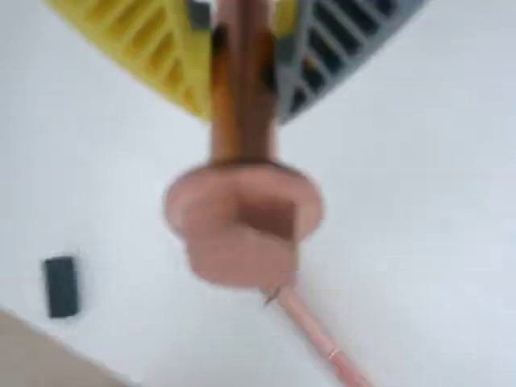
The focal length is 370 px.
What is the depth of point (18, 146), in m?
0.317
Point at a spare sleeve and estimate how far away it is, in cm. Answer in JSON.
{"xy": [60, 285], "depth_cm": 30.0}
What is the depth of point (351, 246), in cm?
38.1
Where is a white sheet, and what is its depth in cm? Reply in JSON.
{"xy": [419, 202], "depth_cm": 40.5}
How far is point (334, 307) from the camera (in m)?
0.362
